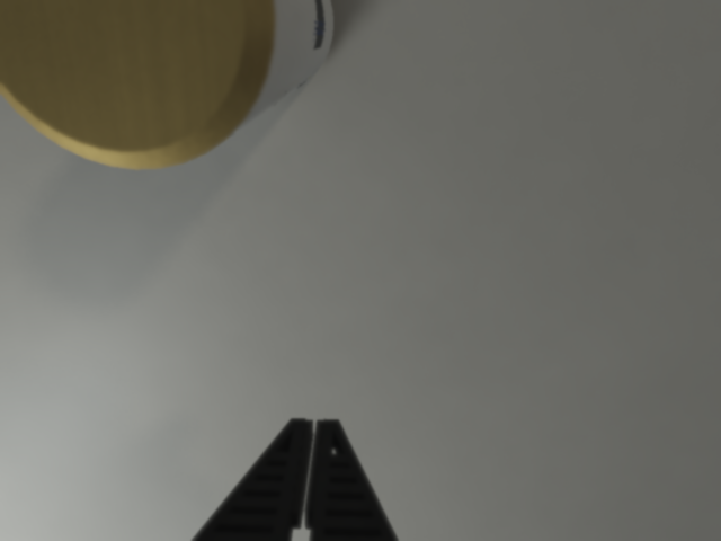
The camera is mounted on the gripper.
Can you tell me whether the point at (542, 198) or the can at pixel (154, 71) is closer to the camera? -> The can at pixel (154, 71).
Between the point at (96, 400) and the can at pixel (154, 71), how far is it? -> 248mm.
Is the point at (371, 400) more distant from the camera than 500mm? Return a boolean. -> False
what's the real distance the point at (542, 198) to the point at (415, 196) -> 56mm.
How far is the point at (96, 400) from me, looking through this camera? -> 285mm.
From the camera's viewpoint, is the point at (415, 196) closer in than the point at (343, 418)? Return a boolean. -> True
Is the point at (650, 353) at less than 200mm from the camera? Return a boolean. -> False
